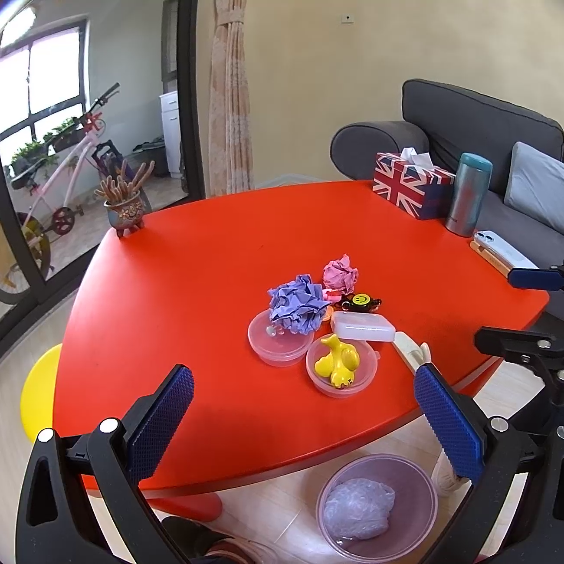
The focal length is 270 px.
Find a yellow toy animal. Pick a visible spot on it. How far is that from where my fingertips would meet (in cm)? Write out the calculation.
Where the fingertips would meet: pixel (304, 364), depth ≈ 13.1 cm
Yellow toy animal: pixel (339, 365), depth ≈ 19.3 cm
Ahead = object depth - fingertip depth = 19.3 - 13.1 = 6.2 cm
Right of the fingertips ≈ 2.5 cm
Down from the fingertips ≈ 1.8 cm
Straight-line distance = √(ahead² + right² + down²) = √(6.2² + 2.5² + 1.8²) = 6.9 cm
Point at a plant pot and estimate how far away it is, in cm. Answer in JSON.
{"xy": [126, 214], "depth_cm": 38.8}
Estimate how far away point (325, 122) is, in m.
1.468
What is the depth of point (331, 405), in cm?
21.1
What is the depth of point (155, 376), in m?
0.219
